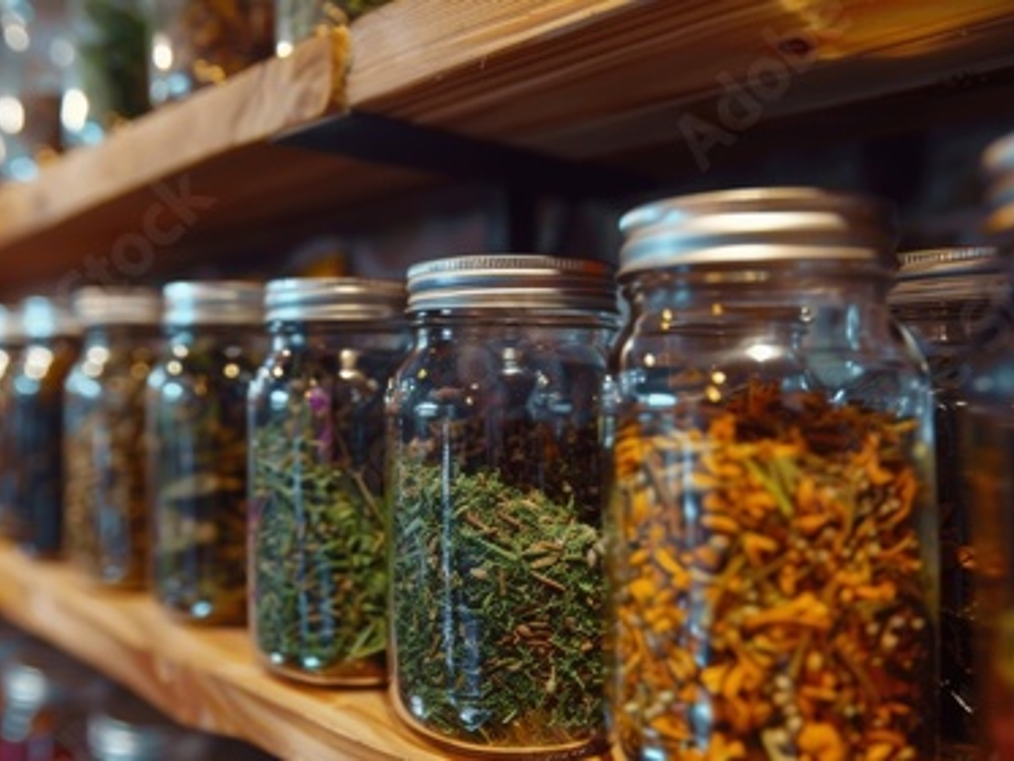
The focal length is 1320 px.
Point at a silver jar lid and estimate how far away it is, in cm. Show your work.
Position in the image: (759, 229)
Edges: (623, 232), (895, 226)
Size in the image = √((895 − 623)² + (232 − 226)²) = 272 px
True size ≈ 7.7 cm
Distance = focal length × true size / size in the image = 1320 × 7.7 / 272 = 37.4 cm
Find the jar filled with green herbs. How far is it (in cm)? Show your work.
Position in the image: (324, 479)
Edges: (313, 680), (330, 278)
Size in the image = √((330 − 313)² + (680 − 278)²) = 402 px
True size ≈ 16.3 cm
Distance = focal length × true size / size in the image = 1320 × 16.3 / 402 = 53.5 cm
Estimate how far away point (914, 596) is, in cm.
37.6
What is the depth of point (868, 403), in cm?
38.2
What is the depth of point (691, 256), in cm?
38.0
